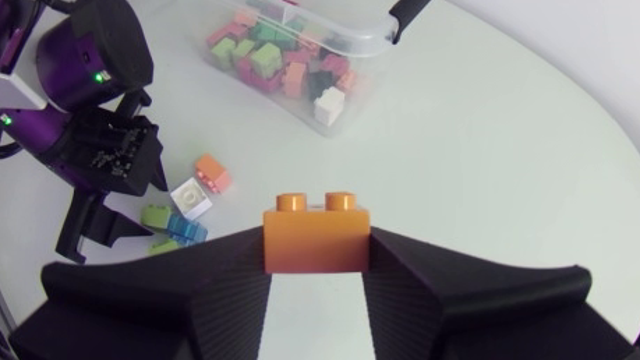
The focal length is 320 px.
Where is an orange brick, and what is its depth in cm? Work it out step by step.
Pixel: (314, 235)
Edge pixels: (264, 233), (370, 233)
Span in the image = 370 − 264 = 106 px
True span ≈ 3.2 cm
Distance = focal length × true span ÷ span in the image = 320 × 3.2 ÷ 106 = 9.7 cm
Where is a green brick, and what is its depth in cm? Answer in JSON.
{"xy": [221, 52], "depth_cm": 36.8}
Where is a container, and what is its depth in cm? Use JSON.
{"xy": [296, 13], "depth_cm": 21.3}
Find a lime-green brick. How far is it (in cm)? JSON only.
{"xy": [156, 214], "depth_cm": 28.1}
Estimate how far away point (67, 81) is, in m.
0.139
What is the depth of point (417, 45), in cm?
46.3
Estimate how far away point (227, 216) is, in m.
0.317
